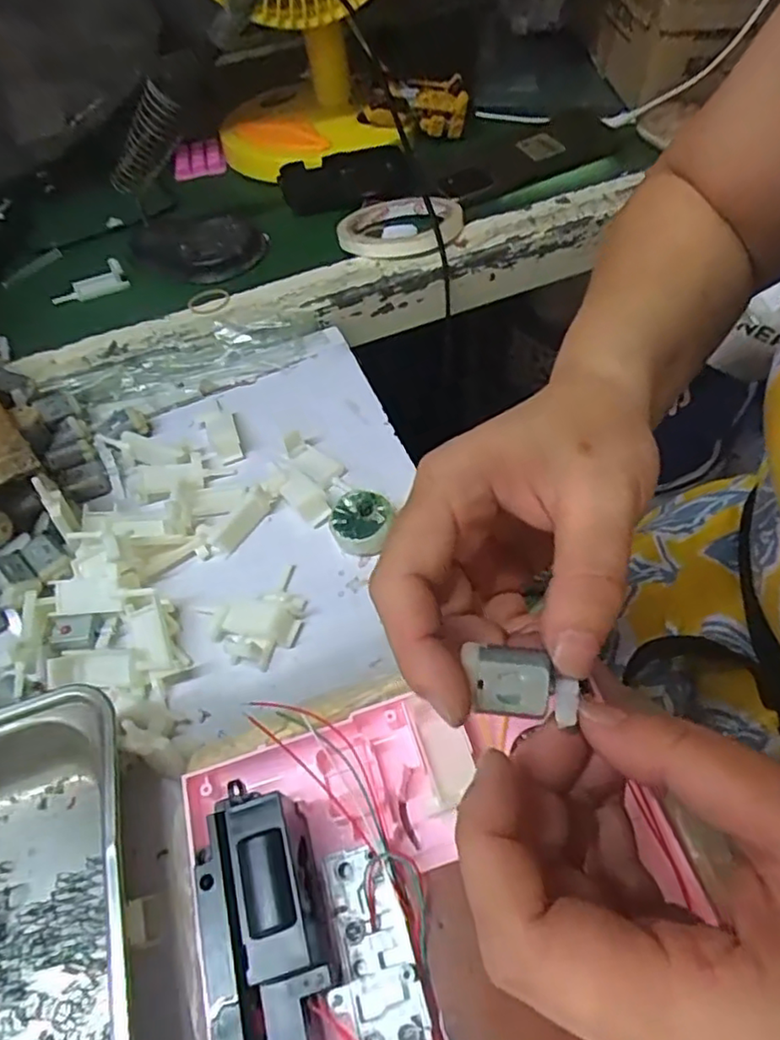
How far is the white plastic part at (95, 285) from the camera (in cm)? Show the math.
Edge pixels: (53, 304), (122, 268)
Physical span ≈ 6.3 cm
Span in the image = √((122 - 53)² + (304 - 268)²) = 78 px
Focal length ≈ 620 px
Depth = focal length · physical span / span in the image = 620 · 6.3 / 78 = 50.1 cm
